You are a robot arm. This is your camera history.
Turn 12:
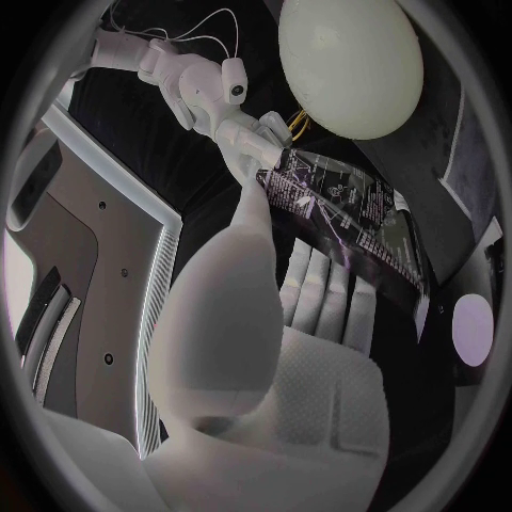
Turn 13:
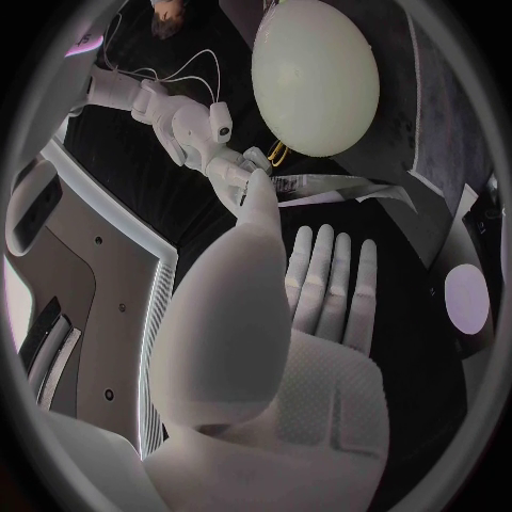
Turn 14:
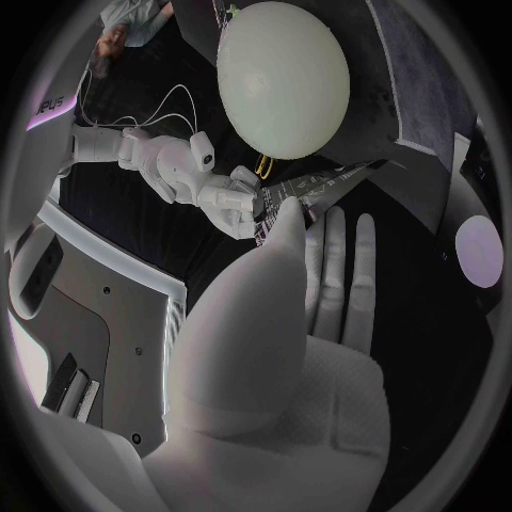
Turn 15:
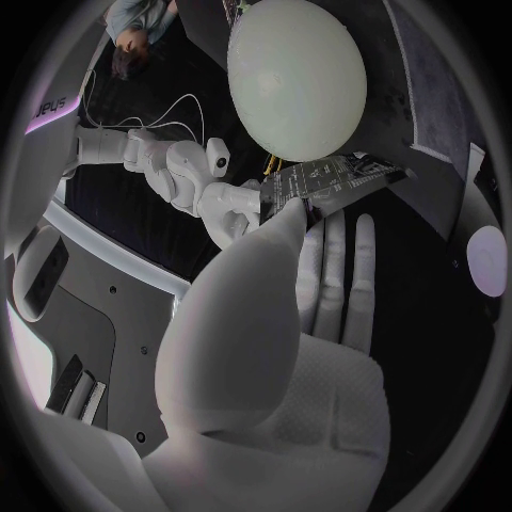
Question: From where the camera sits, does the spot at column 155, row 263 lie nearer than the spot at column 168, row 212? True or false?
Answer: False

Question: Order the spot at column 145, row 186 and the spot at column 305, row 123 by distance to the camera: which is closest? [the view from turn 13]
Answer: spot at column 305, row 123

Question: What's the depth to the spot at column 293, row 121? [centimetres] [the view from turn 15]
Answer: 10.5

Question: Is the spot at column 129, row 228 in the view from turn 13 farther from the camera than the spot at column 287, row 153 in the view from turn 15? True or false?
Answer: True

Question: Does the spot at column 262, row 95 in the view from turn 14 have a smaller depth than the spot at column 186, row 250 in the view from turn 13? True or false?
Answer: True

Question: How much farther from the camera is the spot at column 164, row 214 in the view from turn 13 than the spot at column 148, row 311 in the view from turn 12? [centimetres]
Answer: 27.7

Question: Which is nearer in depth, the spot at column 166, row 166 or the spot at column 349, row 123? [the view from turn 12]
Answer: spot at column 349, row 123

